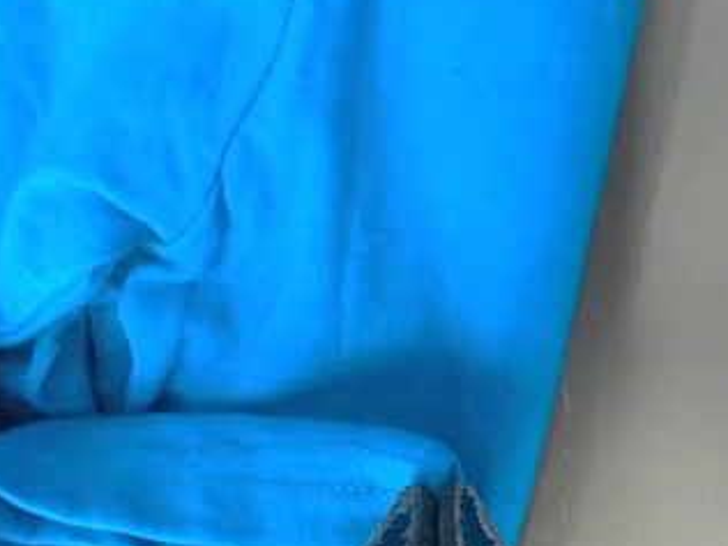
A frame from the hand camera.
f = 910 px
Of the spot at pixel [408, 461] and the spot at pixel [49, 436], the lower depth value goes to the spot at pixel [408, 461].
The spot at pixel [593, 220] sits 0.163 m from the camera.
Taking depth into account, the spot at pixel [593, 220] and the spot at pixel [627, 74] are 0.026 m apart.
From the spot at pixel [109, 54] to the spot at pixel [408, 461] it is 0.097 m.
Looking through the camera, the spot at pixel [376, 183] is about 0.168 m away.
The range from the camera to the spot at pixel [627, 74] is 0.160 m.
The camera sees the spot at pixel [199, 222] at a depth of 0.177 m.
